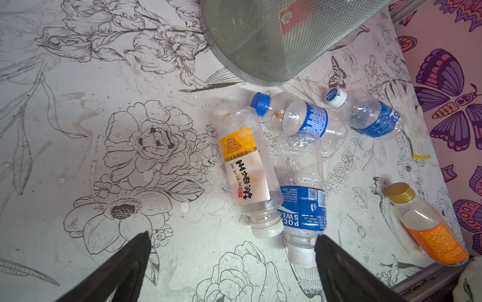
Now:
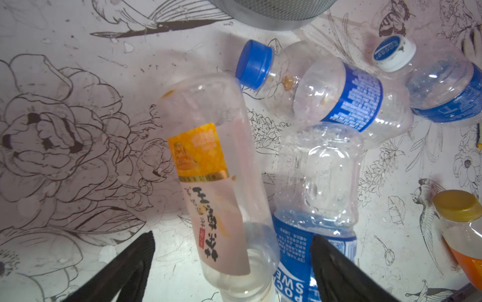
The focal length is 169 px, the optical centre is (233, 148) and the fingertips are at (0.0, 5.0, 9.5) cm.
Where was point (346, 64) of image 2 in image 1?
[307, 102]
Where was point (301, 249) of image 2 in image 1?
[295, 195]
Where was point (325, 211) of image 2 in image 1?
[305, 174]
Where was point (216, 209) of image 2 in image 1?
[249, 171]
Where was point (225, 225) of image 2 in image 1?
[255, 177]
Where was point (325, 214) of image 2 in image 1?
[305, 175]
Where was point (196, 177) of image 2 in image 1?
[239, 154]
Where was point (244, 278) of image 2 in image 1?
[264, 211]
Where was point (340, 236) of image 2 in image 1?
[314, 187]
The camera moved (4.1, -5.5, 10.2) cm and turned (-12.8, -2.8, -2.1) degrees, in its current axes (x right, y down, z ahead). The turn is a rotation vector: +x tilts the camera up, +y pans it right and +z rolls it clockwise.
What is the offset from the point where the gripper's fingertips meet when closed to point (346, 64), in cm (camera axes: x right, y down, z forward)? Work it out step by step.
In image 1: (307, 102)
Lens distortion: small
With the camera's turn undone = (307, 102) rotated by (12.8, 2.8, 2.1) degrees = (327, 60)
Disparity in x = 327 - 346 = -19 px
Pixels from centre = 327 - 233 = 94 px
Depth = (focal length * move right - pixels from centre * move ahead) / disparity = (169 * 4.1 - 94 * 10.2) / (-19) = (692.9 - 958.8) / (-19) = -265.9 / (-19) = 14.0 cm
Right of the camera ~ 9.5 cm
Down from the camera ~ -6.5 cm
From the fingertips = (right, down, depth) - fingertips = (9.5, -6.5, 14.0) - (0.0, 5.0, 9.5) = (9.5, -11.5, 4.5) cm
Is that point where the fingertips would close? no
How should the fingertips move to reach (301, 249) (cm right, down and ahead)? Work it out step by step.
In image 1: (295, 195)
Lens distortion: small
With the camera's turn undone = (295, 195) rotated by (12.8, 2.8, 2.1) degrees = (301, 159)
Disparity in y = 159 - 249 = -90 px
Pixels from centre = 159 - 148 = 11 px
Depth = (focal length * move down - pixels from centre * move ahead) / disparity = (169 * (-5.5) - 11 * 10.2) / (-90) = (-929.5 - 112.2) / (-90) = -1041.7 / (-90) = 11.6 cm
Right of the camera ~ 4.7 cm
Down from the camera ~ 6.5 cm
From the fingertips = (right, down, depth) - fingertips = (4.7, 6.5, 11.6) - (0.0, 5.0, 9.5) = (4.7, 1.5, 2.1) cm
Is that point where the fingertips would close? no
